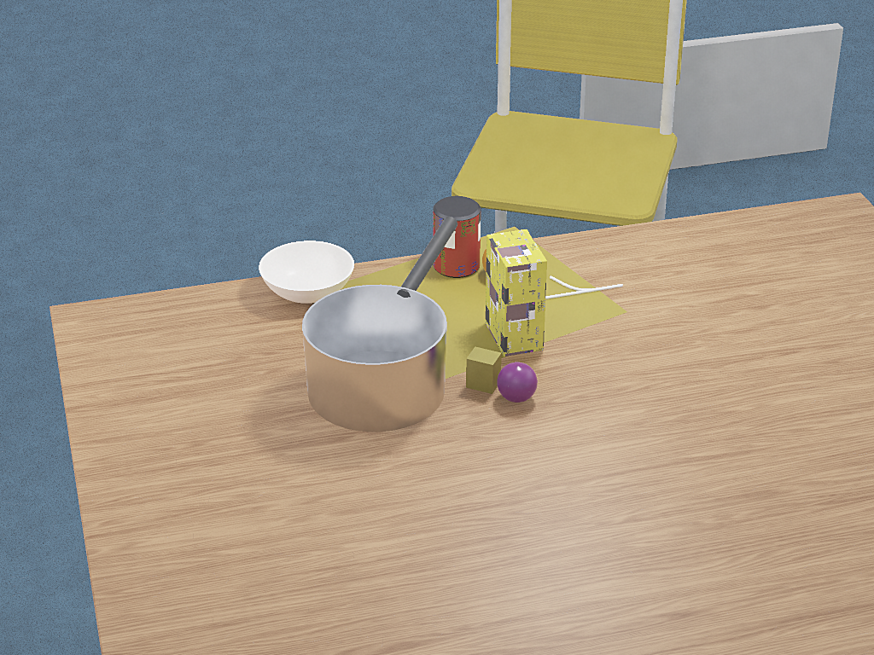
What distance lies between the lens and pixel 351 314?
8.106 ft

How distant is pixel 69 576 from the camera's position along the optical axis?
131.90 inches

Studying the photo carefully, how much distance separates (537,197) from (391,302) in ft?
4.115

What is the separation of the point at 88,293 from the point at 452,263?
1.768m

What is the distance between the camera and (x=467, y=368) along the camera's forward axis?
242.5 centimetres

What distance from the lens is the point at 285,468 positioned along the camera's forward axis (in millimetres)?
2290

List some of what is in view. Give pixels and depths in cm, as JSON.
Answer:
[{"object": "bowl", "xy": [306, 270], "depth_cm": 268.8}, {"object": "box", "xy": [515, 292], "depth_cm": 245.0}]

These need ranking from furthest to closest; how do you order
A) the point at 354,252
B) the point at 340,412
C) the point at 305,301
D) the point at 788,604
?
1. the point at 354,252
2. the point at 305,301
3. the point at 340,412
4. the point at 788,604

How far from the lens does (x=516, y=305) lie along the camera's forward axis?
246.3 cm

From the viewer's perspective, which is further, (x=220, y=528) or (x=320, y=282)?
(x=320, y=282)

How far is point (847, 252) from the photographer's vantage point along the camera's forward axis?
275.2cm

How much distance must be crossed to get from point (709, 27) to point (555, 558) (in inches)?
144.78

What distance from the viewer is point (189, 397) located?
242.6 centimetres

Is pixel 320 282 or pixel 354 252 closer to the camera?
pixel 320 282

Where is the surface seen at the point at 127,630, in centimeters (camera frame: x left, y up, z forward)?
(36.6, -35.9, 203.5)

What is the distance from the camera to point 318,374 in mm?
2344

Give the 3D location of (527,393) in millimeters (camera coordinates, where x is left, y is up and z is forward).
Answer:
(-126, -92, 2386)

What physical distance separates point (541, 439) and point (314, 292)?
0.450 meters
